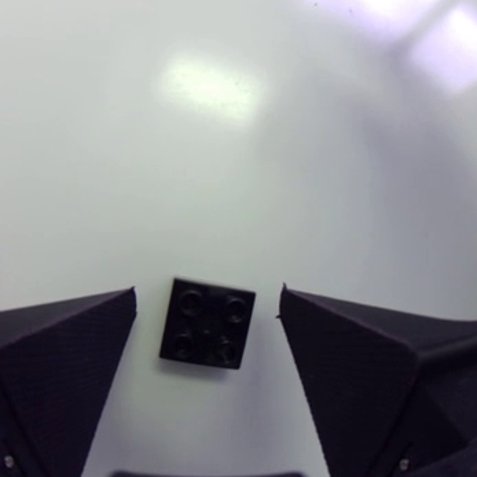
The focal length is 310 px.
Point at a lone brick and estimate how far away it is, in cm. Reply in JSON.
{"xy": [208, 323], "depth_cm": 10.9}
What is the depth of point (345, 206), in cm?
14.1
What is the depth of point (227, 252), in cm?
13.3
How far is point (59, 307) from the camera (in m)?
0.079
